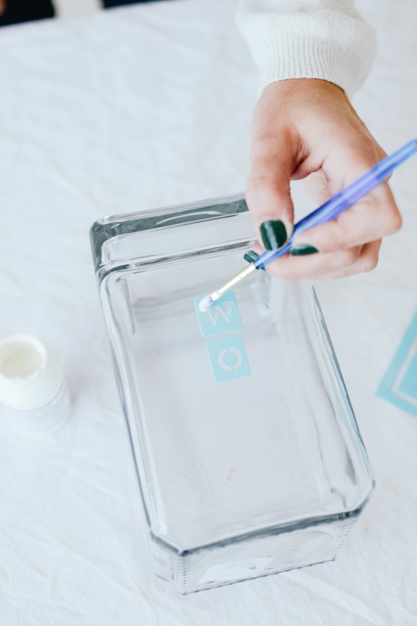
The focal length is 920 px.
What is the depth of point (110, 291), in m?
0.605
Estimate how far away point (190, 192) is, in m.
0.737
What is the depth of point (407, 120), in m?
0.764
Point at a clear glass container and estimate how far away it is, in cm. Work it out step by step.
Location: (225, 398)
Edge pixels: (165, 208), (281, 568)
Size in the image = sqrt((281 - 165)^2 + (568 - 208)^2) = 378 px
Real size ≈ 24.5 cm
Distance from the camera = focal length * real size / size in the image = 920 * 24.5 / 378 = 59.6 cm
